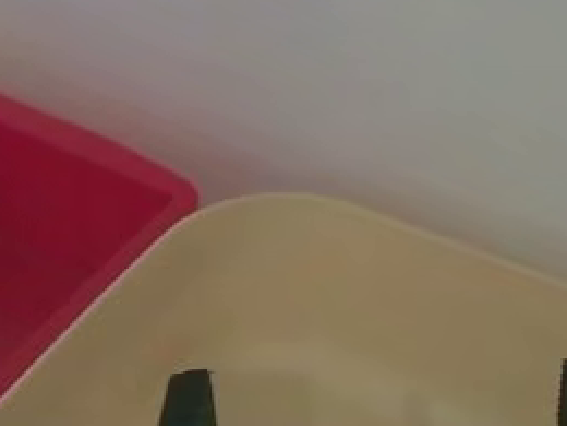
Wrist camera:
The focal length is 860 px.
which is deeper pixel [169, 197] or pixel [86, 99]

Checking pixel [169, 197] against pixel [86, 99], the farther from the camera turns out to be pixel [86, 99].

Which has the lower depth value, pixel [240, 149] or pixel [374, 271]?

Between pixel [240, 149] and pixel [374, 271], the one closer to the camera is pixel [374, 271].

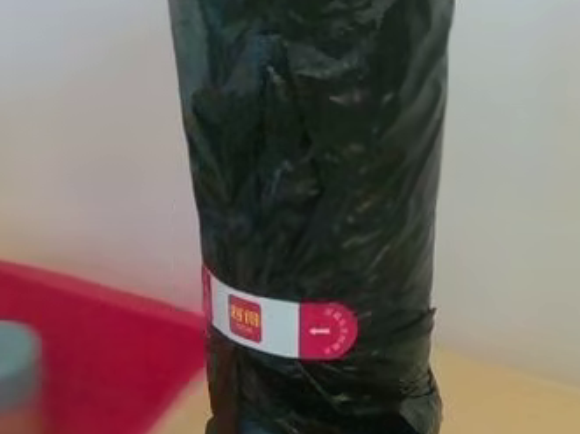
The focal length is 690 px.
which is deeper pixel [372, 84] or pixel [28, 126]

Checking pixel [372, 84] against pixel [28, 126], the farther from the camera turns out to be pixel [28, 126].

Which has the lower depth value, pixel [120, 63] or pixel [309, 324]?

Between pixel [120, 63] and pixel [309, 324], the one closer to the camera is pixel [309, 324].

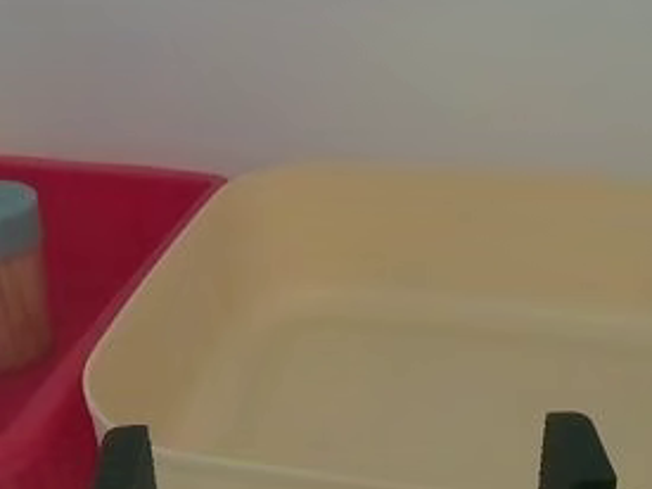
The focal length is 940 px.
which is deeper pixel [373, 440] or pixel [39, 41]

Checking pixel [373, 440] against pixel [39, 41], the farther from the camera turns out to be pixel [39, 41].

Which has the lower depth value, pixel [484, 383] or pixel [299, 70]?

Between pixel [484, 383] and pixel [299, 70], the one closer to the camera is pixel [484, 383].

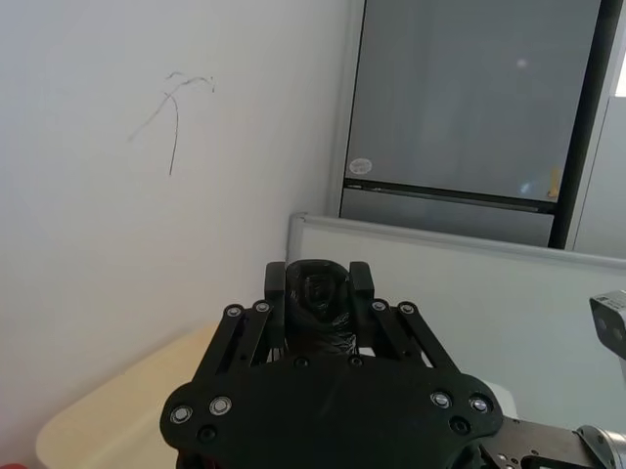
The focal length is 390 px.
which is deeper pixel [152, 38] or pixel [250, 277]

Checking pixel [152, 38] against pixel [250, 277], the farther from the camera turns out to be pixel [250, 277].

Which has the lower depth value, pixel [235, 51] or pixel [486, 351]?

Between pixel [235, 51] and pixel [486, 351], the one closer to the camera is pixel [235, 51].

